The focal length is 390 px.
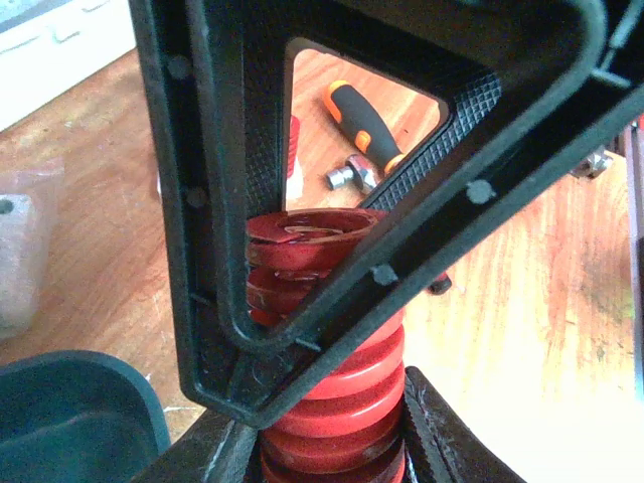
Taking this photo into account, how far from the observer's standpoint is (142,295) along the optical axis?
27.8cm

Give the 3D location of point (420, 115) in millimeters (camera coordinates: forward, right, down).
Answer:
(459, 107, -154)

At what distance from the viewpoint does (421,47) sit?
77 mm

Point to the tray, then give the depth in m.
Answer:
(70, 423), 0.223 m

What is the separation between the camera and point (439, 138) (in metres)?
0.08

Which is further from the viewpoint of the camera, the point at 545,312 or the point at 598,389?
the point at 545,312

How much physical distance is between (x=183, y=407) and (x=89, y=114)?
0.973ft

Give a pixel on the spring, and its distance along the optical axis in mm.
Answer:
(327,403), 63 mm

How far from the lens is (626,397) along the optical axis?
29.4 centimetres

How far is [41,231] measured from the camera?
272 mm

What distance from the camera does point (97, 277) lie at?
0.28 m

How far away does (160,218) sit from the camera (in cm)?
31.8

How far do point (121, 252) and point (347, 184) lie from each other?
0.661ft

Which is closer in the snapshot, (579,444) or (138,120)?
(579,444)

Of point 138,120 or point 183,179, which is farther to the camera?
point 138,120

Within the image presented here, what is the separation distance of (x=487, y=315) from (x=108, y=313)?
28.3 centimetres

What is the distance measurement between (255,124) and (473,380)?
263 mm

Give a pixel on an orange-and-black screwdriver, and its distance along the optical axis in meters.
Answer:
(367, 116), 0.386 meters

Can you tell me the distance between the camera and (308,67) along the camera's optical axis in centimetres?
47.7

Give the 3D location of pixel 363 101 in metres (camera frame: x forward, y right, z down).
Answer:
(0.396, 0.035, -0.147)
